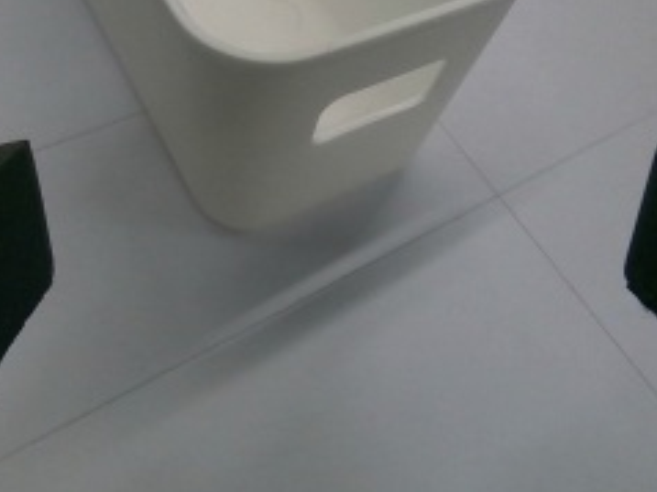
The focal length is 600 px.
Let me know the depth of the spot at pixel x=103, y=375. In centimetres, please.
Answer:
17.4
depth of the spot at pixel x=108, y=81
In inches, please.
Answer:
8.7
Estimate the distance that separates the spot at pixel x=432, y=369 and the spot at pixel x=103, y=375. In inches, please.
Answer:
4.0
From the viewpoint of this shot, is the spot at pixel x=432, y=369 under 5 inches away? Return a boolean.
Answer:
false
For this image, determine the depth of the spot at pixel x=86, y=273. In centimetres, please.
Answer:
18.7
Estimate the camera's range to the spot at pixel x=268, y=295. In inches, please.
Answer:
7.6
